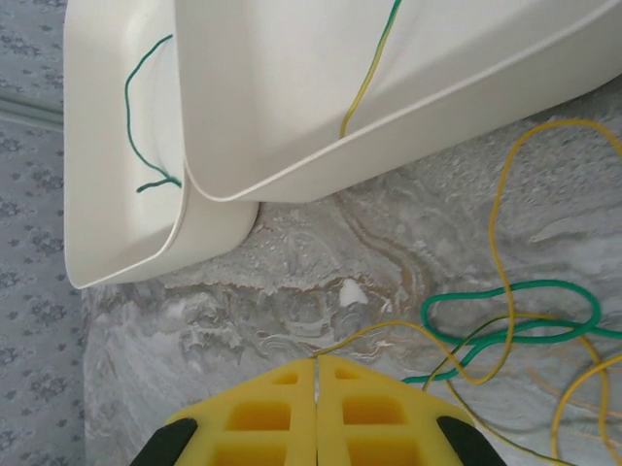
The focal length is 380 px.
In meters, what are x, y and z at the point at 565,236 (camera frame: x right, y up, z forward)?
(0.113, -0.001, 0.168)

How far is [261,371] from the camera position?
0.30 meters

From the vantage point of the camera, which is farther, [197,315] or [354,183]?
[197,315]

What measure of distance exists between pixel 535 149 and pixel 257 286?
8.51 inches

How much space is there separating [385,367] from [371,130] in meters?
0.14

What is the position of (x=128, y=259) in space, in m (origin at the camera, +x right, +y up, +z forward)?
(-0.212, -0.030, 0.437)

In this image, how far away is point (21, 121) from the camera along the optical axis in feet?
2.16

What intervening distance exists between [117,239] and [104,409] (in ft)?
0.81

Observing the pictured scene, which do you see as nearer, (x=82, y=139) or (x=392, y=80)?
(x=392, y=80)

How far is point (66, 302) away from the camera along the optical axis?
0.64m

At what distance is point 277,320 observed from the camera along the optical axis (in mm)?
290

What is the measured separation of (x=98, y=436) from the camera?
20.24 inches

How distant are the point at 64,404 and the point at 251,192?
61.2 cm

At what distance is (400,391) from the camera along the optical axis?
7.3 cm

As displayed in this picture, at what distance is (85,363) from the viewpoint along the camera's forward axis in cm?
56.5

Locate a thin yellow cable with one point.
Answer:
(395,322)

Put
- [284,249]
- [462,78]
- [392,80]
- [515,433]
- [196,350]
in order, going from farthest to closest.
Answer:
[196,350] > [284,249] > [392,80] > [462,78] > [515,433]

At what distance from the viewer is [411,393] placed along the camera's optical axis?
7.2cm
